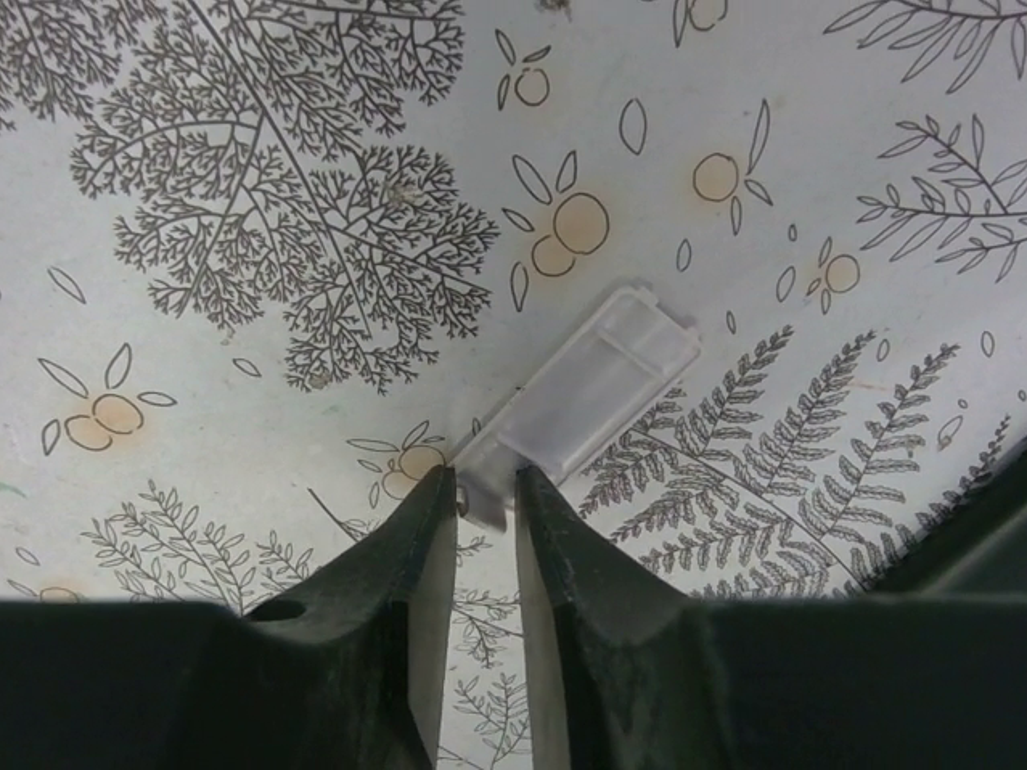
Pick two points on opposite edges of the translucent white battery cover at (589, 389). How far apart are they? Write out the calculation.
Actual size: about 6.0 cm
Opposite edges: (472, 507), (665, 314)
Apparent size = sqrt((665 - 472)^2 + (507 - 314)^2) = 273 px
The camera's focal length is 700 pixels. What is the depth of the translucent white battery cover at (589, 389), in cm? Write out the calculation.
Depth = focal length * actual size / apparent size = 700 * 6.0 / 273 = 15.4 cm
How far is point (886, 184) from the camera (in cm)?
12.2
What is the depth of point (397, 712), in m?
0.069
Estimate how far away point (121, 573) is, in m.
0.159
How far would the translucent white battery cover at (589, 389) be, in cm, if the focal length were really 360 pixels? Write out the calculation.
Depth = focal length * actual size / apparent size = 360 * 6.0 / 273 = 7.9 cm
